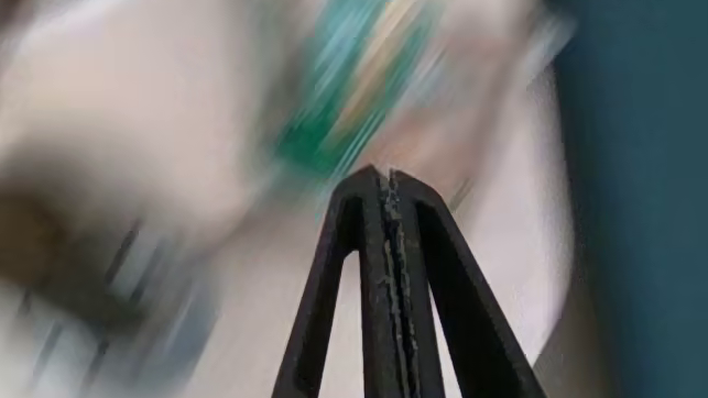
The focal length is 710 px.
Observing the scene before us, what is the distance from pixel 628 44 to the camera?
3.068 ft

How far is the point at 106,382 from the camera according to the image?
417 mm

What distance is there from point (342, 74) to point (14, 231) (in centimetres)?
22.5

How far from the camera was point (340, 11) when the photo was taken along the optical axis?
478 mm

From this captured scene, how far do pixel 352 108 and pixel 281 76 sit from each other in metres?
0.054

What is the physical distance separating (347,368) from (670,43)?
702 mm

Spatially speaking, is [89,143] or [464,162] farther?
[89,143]

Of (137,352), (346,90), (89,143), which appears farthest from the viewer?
(89,143)

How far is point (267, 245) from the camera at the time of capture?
19.46 inches

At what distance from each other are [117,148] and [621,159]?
1.954ft

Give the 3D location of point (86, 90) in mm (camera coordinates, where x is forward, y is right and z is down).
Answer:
(567, -221, -89)

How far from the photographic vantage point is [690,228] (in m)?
0.809

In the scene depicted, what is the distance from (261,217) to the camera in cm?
50.6

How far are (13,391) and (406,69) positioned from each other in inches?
13.41

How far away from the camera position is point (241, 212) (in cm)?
50.6

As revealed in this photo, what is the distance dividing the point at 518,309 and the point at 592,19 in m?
0.627

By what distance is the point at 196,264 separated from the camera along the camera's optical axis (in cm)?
49.1

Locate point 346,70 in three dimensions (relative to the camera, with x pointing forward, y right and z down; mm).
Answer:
(464, -7, -83)

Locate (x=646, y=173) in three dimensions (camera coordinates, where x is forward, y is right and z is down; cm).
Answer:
(84.7, 34.2, -3.0)

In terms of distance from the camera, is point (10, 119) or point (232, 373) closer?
point (232, 373)

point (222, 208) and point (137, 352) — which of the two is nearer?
point (137, 352)

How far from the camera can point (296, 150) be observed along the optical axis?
45.0 centimetres

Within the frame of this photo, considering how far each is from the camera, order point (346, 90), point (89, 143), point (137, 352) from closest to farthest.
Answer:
point (137, 352)
point (346, 90)
point (89, 143)
